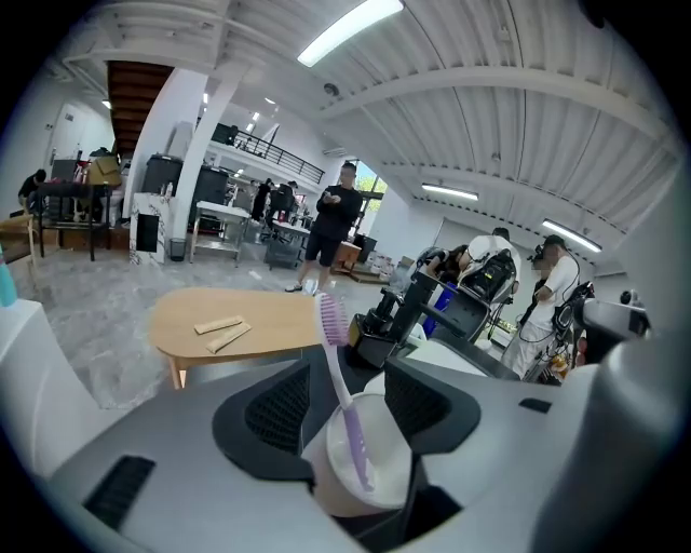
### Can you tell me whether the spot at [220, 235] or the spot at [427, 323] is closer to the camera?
The spot at [427, 323].

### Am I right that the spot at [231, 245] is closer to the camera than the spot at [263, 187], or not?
Yes.

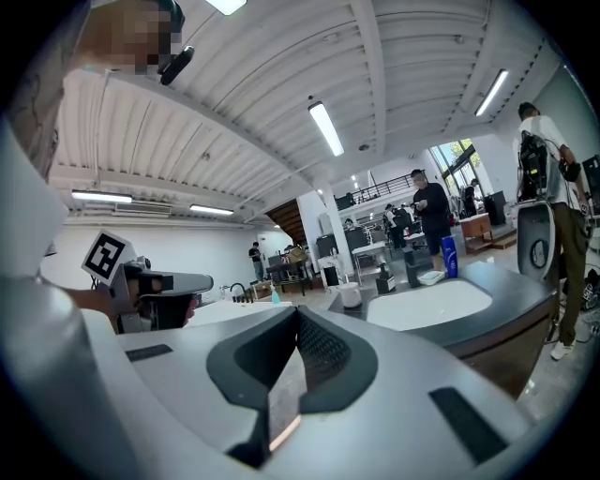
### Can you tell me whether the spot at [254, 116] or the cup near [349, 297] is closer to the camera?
The cup near [349, 297].

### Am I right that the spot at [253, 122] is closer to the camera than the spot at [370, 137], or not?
Yes.

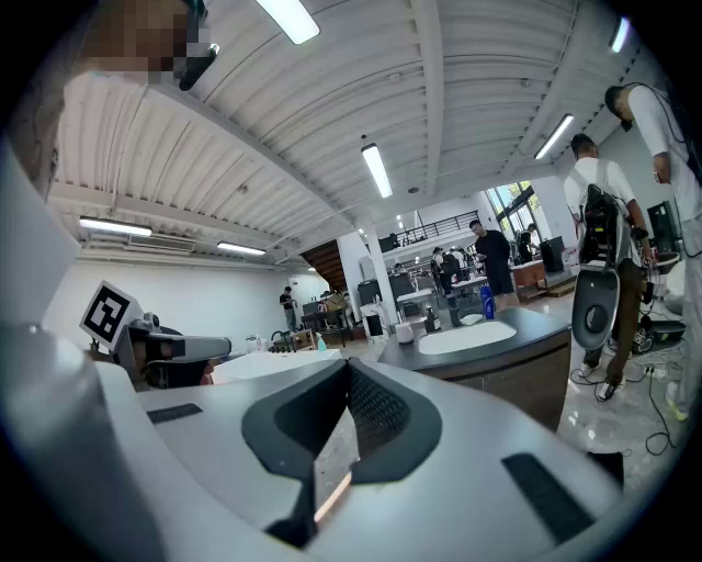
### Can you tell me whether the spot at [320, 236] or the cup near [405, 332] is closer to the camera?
The cup near [405, 332].

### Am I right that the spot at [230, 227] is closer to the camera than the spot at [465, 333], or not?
No.

